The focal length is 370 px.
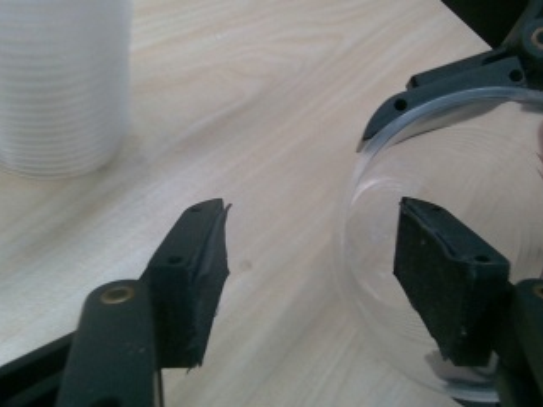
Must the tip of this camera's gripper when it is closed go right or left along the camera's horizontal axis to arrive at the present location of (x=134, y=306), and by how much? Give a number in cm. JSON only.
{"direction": "left", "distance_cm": 3.6}

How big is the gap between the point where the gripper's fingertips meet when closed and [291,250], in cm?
8.6

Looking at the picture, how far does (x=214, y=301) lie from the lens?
9.3 cm

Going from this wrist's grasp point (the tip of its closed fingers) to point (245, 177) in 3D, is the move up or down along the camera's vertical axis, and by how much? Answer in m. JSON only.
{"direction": "up", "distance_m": 0.022}

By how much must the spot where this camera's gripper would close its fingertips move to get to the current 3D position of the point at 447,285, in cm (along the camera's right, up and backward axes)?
(2.5, -1.0, 3.8)

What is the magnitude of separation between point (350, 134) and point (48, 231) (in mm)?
189

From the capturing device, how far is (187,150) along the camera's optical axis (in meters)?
0.20

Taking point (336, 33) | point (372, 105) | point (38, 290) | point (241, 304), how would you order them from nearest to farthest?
1. point (38, 290)
2. point (241, 304)
3. point (372, 105)
4. point (336, 33)

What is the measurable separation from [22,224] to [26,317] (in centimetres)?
3.9

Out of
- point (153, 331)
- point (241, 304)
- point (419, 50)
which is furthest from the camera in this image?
point (419, 50)

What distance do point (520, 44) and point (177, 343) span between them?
10.5 cm

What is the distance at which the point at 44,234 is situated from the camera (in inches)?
6.22

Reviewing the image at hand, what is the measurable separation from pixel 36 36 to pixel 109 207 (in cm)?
8.3

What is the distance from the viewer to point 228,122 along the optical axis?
0.22m

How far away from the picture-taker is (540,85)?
0.09m

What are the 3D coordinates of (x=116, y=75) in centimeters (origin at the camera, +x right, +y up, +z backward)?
(-6.0, 5.0, -14.4)

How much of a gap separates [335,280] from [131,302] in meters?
0.15

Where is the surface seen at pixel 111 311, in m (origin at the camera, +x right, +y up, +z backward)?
(-0.028, -0.019, -0.065)

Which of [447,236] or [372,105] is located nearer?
[447,236]

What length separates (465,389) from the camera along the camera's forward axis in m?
0.08

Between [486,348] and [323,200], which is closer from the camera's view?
[486,348]

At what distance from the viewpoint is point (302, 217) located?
0.690 ft

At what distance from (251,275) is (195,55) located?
147mm

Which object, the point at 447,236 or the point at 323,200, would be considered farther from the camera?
the point at 323,200

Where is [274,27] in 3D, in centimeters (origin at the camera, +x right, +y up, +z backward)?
(0.2, 13.4, -27.9)

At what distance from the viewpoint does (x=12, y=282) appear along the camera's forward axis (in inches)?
5.75

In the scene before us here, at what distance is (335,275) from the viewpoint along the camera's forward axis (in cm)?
20.0
